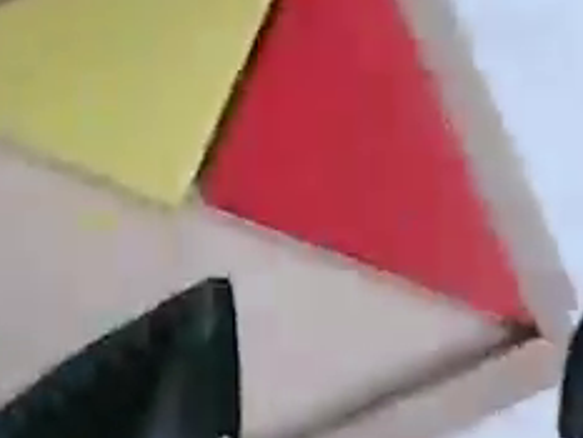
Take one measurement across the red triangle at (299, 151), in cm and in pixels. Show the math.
True size ≈ 5.1 cm
Edges: (203, 194), (441, 90)
Size in the image = √((441 - 203)² + (194 - 90)²) = 260 px
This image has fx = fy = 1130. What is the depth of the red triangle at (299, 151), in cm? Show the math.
Distance = focal length × true size / size in the image = 1130 × 5.1 / 260 = 22.2 cm
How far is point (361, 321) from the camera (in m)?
0.22
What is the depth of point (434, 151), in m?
0.22
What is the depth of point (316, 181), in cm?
22.0
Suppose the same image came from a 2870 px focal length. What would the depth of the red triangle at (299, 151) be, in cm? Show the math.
Distance = focal length × true size / size in the image = 2870 × 5.1 / 260 = 56.3 cm
